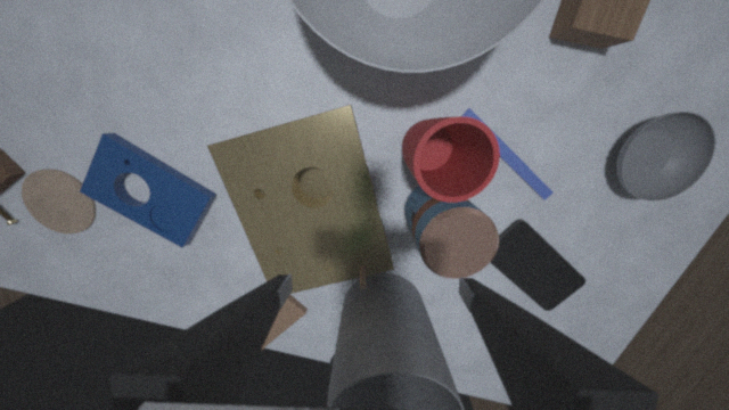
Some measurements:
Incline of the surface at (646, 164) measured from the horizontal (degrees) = 0
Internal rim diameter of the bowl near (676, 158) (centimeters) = 10
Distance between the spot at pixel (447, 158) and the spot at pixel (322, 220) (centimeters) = 16
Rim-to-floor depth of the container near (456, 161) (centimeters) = 10
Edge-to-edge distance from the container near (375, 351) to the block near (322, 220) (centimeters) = 2
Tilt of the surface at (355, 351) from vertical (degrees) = 2
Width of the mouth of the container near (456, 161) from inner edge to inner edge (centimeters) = 6
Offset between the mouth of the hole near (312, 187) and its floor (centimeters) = 4
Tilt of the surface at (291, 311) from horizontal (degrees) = 1
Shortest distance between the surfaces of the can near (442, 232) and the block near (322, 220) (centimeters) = 3
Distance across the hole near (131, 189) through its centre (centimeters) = 4
